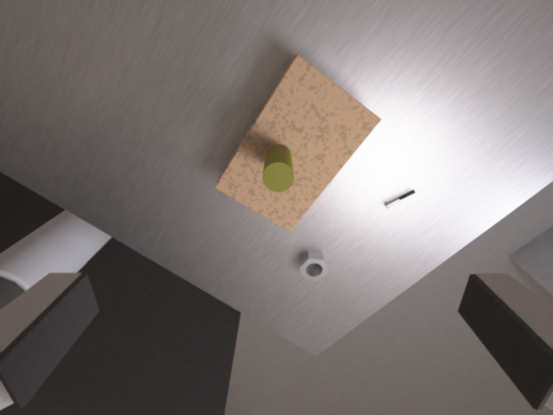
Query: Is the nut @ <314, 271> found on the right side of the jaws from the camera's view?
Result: Yes.
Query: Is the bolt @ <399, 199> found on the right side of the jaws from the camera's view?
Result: Yes.
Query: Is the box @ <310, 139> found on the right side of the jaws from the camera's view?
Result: Yes.
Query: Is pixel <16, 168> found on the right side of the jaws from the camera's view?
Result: No.
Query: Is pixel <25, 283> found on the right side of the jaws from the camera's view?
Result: No.
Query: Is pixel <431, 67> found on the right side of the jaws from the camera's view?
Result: Yes.
